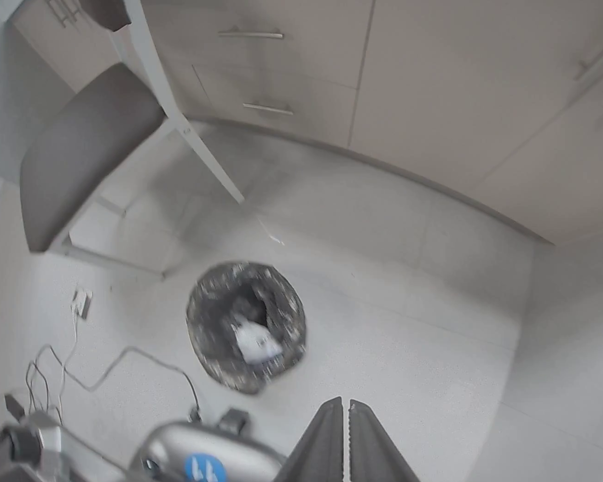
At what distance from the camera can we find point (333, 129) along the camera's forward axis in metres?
0.635

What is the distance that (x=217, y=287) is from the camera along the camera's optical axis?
45.6 centimetres

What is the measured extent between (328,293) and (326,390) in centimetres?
29.4

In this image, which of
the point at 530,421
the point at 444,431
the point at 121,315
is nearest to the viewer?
the point at 530,421

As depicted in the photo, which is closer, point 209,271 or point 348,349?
point 209,271

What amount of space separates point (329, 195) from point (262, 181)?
230mm

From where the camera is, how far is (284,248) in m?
0.739

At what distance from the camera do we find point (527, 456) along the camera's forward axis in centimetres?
30.6

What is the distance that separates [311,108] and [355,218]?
346 millimetres

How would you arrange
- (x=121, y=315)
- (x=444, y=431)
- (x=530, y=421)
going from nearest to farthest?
(x=530, y=421)
(x=444, y=431)
(x=121, y=315)

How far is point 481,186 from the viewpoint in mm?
548

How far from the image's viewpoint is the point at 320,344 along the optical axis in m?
0.650

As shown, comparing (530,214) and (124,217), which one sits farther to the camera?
(124,217)

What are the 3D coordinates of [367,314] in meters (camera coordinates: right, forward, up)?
(0.192, 0.663, -0.215)

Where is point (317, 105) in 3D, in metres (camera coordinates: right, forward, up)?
(0.032, 0.571, 0.344)

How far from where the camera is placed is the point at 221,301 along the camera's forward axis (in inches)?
18.55

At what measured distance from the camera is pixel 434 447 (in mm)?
514

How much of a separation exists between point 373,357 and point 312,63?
0.765 metres

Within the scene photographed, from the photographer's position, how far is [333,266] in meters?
0.711

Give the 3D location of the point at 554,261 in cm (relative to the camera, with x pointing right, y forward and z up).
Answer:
(85.8, 53.9, -3.5)

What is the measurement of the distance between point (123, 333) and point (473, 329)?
1205 millimetres

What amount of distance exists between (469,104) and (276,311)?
0.570m
